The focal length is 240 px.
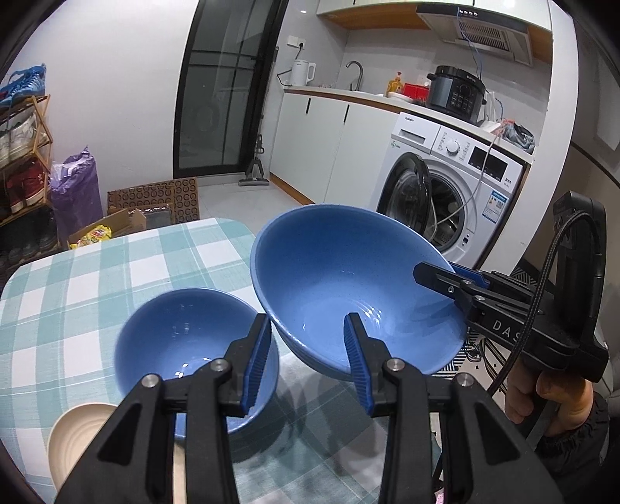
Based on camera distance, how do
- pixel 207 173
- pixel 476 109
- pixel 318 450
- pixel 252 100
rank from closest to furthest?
pixel 318 450 → pixel 476 109 → pixel 252 100 → pixel 207 173

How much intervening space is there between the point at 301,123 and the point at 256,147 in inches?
17.70

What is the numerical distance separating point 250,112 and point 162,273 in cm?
175.0

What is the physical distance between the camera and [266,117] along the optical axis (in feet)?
5.642

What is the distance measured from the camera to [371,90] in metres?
1.551

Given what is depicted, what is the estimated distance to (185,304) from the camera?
0.250 meters

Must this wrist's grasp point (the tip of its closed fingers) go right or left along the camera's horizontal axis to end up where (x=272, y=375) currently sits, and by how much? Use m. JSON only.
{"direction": "left", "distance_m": 0.033}

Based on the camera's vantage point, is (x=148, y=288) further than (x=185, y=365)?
Yes

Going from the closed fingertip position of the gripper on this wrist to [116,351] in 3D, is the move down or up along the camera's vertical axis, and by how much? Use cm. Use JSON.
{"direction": "down", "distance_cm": 5.6}

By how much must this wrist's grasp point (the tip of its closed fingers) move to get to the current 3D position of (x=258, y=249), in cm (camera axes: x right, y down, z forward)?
(-3.4, -4.0, 3.0)

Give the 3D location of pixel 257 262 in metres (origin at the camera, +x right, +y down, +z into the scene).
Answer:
(-0.034, 0.003, 0.153)

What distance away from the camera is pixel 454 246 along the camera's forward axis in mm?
860

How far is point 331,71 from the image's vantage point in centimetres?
169.8

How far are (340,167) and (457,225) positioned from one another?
81.7cm

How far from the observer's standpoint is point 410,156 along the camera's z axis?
0.746m

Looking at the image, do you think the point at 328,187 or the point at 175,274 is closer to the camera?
the point at 175,274

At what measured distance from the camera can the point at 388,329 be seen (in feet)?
0.669

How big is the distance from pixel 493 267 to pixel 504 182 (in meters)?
0.346

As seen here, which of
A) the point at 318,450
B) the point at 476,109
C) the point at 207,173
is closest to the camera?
the point at 318,450

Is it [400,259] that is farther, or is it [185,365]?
[185,365]

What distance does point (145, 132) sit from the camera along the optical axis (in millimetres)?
798

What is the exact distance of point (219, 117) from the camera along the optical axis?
1.530 meters

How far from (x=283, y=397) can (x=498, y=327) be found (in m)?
0.254

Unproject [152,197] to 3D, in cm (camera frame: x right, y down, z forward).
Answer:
(-76.3, -29.2, 95.6)

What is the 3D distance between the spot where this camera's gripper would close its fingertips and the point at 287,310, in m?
0.060

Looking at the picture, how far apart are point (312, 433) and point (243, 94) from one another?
6.691ft

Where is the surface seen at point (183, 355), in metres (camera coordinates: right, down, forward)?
(-0.155, 0.122, 0.249)
